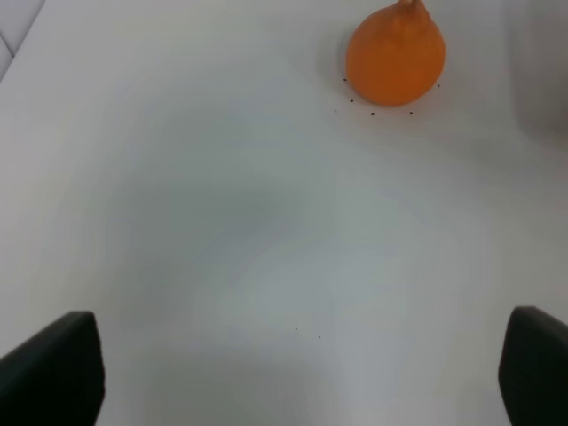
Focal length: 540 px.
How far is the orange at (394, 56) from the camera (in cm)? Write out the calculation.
Physical size ≈ 8.3 cm
Edge pixels: (350, 83), (439, 30)
Size in the image = √((439 - 350)² + (83 - 30)²) = 104 px
Depth = focal length × physical size / size in the image = 540 × 8.3 / 104 = 43.1 cm
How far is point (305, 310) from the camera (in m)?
0.370
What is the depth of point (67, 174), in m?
0.443
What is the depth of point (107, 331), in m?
0.366
